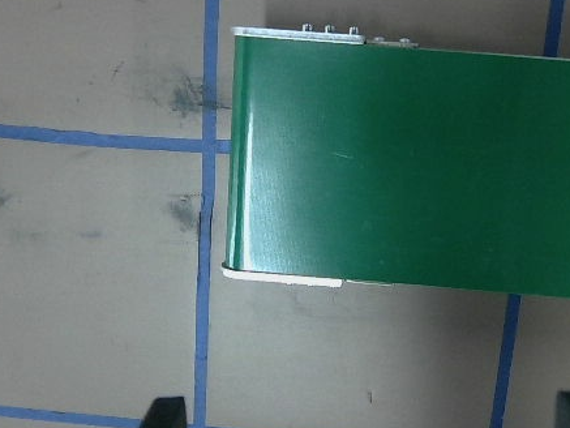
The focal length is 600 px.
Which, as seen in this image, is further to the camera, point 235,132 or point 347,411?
point 347,411

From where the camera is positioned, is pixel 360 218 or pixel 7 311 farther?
pixel 7 311

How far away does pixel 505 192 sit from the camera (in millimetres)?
370

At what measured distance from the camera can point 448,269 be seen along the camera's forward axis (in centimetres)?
38.4

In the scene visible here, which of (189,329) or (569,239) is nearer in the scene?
(569,239)

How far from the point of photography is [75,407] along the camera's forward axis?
1.708ft

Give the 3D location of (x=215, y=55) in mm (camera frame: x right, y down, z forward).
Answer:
(-50, -116, 440)

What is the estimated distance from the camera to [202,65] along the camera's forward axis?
0.443m

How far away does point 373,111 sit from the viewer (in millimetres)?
368

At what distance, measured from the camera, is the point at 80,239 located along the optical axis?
0.485m

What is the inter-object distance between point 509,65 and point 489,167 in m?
0.063

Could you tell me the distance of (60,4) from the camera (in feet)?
1.456

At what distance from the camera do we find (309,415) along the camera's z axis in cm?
49.9

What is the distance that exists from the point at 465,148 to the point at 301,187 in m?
0.105

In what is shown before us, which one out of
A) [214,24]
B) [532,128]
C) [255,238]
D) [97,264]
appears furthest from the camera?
[97,264]

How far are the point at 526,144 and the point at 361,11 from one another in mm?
151

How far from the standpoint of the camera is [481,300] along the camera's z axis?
1.512 ft

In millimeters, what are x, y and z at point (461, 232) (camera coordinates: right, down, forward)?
(112, 12, 378)

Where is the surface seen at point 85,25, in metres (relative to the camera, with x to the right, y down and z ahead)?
(-0.146, -0.138, 0.445)

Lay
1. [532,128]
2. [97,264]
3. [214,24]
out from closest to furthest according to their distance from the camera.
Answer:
[532,128]
[214,24]
[97,264]

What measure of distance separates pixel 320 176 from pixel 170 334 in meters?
0.202

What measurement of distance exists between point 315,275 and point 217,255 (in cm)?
10.9

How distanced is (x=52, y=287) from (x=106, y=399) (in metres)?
0.104
